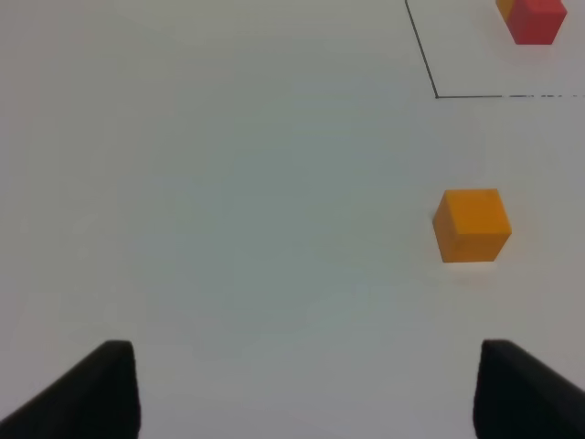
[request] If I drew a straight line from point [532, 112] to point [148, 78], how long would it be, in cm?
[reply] about 37.6 cm
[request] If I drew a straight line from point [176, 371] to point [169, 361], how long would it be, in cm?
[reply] about 0.9 cm
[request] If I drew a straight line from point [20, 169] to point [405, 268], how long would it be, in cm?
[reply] about 32.4 cm
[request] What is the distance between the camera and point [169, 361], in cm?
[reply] about 35.7 cm
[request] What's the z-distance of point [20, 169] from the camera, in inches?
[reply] about 18.3 in
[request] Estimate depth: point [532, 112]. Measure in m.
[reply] about 0.539 m
